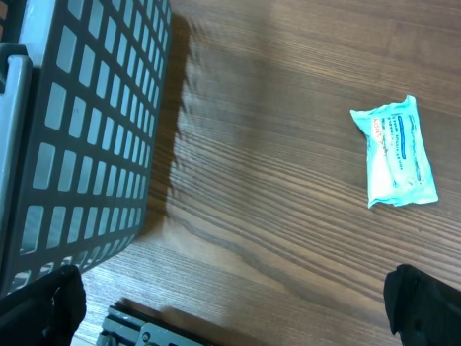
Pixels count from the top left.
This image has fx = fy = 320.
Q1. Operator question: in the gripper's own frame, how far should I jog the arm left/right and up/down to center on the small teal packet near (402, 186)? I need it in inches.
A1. 7.1 in right, 4.0 in down

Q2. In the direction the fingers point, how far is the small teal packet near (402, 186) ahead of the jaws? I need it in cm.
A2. around 23.9 cm

